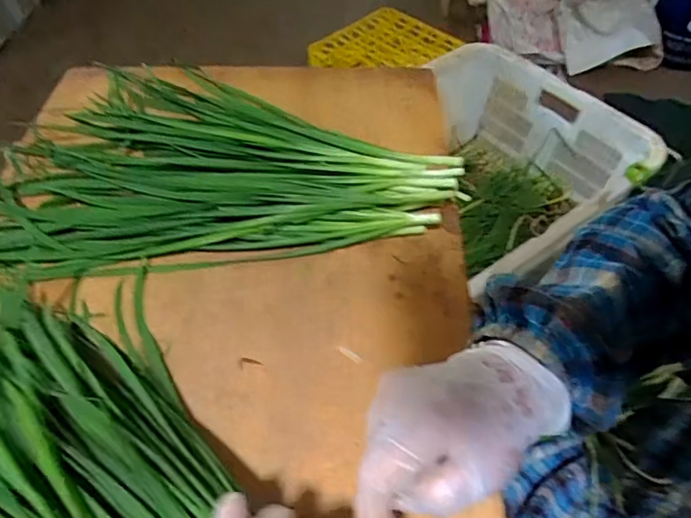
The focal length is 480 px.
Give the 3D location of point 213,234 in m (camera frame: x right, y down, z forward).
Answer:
(-0.113, -0.021, 0.407)

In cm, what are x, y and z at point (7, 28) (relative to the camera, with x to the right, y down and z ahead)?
(-113.2, -77.2, 156.7)

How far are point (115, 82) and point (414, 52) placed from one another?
907 millimetres

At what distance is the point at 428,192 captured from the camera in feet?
1.416

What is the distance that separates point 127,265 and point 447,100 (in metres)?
0.859

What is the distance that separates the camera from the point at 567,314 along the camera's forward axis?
0.261 m

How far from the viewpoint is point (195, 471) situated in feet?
0.872

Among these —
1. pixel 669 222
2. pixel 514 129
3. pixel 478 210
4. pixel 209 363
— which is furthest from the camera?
pixel 514 129

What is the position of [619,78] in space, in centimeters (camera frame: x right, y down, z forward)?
(82.6, -54.6, 151.2)

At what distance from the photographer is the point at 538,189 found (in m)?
1.067

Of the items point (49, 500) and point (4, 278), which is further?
point (4, 278)

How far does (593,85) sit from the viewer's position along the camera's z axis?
1479 mm

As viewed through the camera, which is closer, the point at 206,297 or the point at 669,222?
the point at 669,222

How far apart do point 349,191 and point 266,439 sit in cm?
21.4

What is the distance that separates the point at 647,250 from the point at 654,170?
653 millimetres

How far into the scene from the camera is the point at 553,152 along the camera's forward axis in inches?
41.45

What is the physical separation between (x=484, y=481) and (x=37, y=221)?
0.407 meters

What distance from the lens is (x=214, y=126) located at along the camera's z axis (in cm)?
48.0

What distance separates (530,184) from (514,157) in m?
0.083

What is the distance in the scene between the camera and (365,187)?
42.8cm

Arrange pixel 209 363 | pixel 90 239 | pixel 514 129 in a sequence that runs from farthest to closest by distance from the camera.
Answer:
pixel 514 129, pixel 90 239, pixel 209 363

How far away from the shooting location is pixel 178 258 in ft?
1.334
